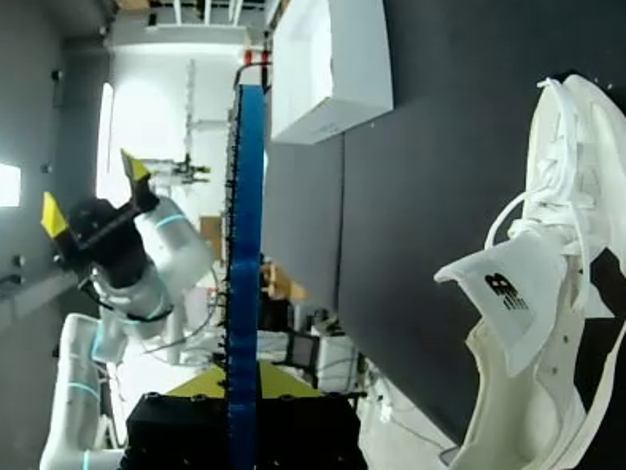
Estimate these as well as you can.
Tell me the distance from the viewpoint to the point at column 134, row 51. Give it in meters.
I'd estimate 4.08 m.
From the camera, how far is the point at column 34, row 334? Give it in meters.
That's 3.01 m.
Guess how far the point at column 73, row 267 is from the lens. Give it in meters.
The camera is 0.29 m from the point at column 73, row 267.
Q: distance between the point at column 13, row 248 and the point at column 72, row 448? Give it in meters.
Around 3.73 m, point to point.
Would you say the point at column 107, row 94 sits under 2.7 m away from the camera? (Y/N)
N.
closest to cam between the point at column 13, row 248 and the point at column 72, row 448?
Pretty sure it's the point at column 72, row 448.
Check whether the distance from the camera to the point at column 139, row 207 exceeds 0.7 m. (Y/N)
N.
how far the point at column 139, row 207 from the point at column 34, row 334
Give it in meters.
It comes to 4.37 m.
